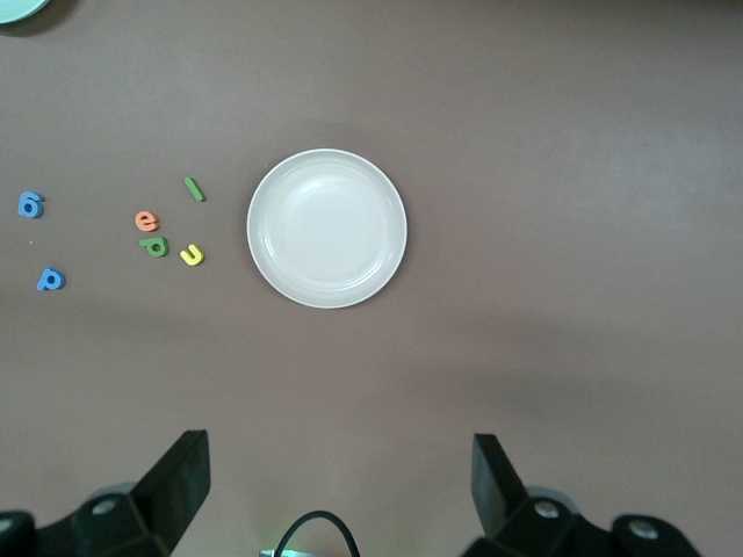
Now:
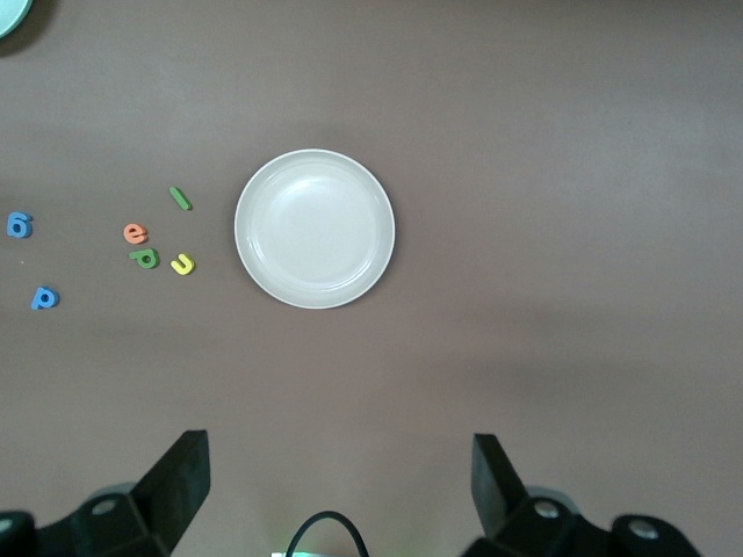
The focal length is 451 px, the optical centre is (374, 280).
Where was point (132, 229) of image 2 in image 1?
[144, 216]
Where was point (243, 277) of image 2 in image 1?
[251, 272]
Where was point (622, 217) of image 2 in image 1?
[632, 237]
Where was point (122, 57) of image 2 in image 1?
[146, 44]
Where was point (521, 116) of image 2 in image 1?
[539, 130]
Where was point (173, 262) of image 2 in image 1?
[183, 252]
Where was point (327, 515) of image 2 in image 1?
[319, 515]
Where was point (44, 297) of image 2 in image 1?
[50, 279]
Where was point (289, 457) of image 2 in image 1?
[285, 454]
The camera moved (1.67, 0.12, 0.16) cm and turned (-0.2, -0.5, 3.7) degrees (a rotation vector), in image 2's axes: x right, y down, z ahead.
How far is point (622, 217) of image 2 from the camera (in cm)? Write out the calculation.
Same point in image 1: (632, 237)
Lens distortion: small
With the camera's turn undone = (632, 237) rotated by (0.2, 0.5, -3.7) degrees = (634, 218)
Parallax in x = 634 - 622 = 12 px
Pixels from centre = 634 - 374 = 260 px
Depth = (focal length * move right - pixels from centre * move ahead) / parallax = (451 * 1.67 - 260 * 0.16) / 12 = (753.17 - 41.6) / 12 = 711.57 / 12 = 59.3 cm
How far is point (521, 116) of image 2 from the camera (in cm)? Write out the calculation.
Same point in image 1: (539, 130)
Lens distortion: small
With the camera's turn undone = (539, 130) rotated by (0.2, 0.5, -3.7) degrees = (534, 117)
Parallax in x = 534 - 521 = 13 px
Pixels from centre = 534 - 374 = 160 px
Depth = (focal length * move right - pixels from centre * move ahead) / parallax = (451 * 1.67 - 160 * 0.16) / 13 = (753.17 - 25.6) / 13 = 727.57 / 13 = 56.0 cm
